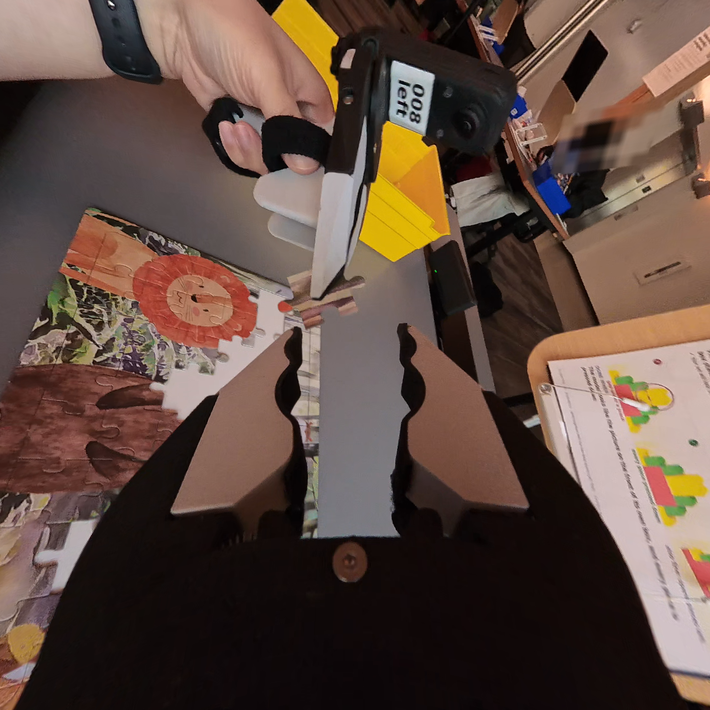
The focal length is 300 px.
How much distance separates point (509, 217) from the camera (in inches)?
97.09

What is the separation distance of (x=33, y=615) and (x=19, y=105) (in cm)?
33.5

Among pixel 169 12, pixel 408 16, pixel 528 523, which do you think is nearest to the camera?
pixel 528 523

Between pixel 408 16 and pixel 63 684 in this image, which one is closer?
pixel 63 684

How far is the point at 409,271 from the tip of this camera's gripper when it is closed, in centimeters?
40.3

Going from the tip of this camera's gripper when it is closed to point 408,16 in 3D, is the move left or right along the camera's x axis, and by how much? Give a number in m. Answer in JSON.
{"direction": "right", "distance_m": 0.745}

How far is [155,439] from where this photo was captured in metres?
0.210

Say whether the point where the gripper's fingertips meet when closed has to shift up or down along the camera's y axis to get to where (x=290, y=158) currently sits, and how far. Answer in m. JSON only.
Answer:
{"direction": "up", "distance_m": 0.095}

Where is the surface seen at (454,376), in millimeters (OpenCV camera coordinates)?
(33, 7, 100)

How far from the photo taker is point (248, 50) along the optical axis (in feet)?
0.529

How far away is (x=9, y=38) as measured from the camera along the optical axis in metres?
0.156

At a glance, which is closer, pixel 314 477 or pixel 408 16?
pixel 314 477

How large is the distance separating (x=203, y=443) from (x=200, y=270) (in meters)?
0.244

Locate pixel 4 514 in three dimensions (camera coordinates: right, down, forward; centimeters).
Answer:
(-18.6, 8.4, 15.8)

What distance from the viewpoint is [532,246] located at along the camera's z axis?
4.713 meters

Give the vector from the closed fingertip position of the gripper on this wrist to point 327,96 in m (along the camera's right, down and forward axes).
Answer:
(-0.017, -0.158, 0.044)

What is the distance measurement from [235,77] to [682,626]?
1.745ft

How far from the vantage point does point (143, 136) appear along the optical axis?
0.922 feet

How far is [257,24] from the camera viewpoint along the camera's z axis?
165mm

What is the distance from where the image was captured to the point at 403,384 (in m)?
0.109

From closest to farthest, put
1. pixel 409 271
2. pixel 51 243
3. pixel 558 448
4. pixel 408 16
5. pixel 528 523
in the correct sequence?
pixel 528 523, pixel 51 243, pixel 558 448, pixel 409 271, pixel 408 16

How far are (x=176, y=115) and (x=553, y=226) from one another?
254.3cm

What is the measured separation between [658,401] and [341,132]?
404mm

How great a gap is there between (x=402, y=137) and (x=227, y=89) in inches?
16.21

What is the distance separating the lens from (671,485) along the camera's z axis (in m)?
0.291

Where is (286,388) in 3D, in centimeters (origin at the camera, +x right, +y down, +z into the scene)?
(-2.3, 1.1, 10.0)
